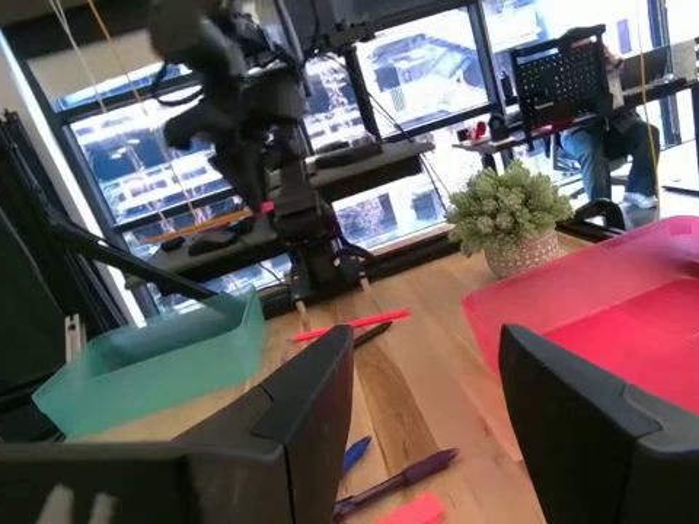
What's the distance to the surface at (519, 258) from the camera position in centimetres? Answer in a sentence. From the lens, the surface at (519, 258) is about 55.9 cm away.
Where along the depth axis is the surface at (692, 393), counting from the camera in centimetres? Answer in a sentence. The distance from the camera to the surface at (692, 393) comes out to 29.4 cm.
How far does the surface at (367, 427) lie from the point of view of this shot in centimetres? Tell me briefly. The surface at (367, 427) sits 41.3 cm from the camera.
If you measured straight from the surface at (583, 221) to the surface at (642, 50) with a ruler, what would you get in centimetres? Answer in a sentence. The surface at (583, 221) and the surface at (642, 50) sit about 236.3 cm from each other.
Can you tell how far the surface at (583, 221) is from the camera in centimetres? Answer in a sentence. From where the picture was taken, the surface at (583, 221) is about 67.3 cm away.
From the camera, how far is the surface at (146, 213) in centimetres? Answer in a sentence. The range from the camera to the surface at (146, 213) is 356.2 cm.
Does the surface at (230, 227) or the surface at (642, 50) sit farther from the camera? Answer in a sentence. Given the surface at (230, 227) and the surface at (642, 50), the farther one from the lens is the surface at (642, 50).
